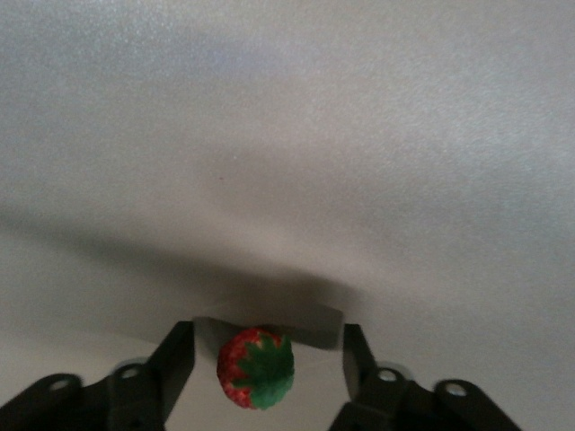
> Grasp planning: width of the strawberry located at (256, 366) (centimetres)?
About 3.3 cm, judging by the image.
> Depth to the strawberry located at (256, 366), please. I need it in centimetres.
Somewhere near 14.1 cm.
